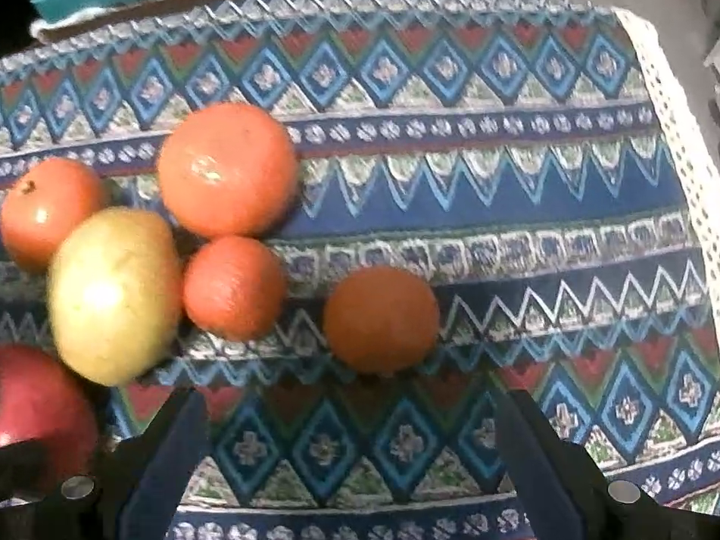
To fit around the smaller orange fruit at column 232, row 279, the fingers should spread 4.4cm.
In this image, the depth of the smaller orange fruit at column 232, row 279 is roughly 18.6cm.
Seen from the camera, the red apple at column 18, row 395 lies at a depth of 15.3cm.
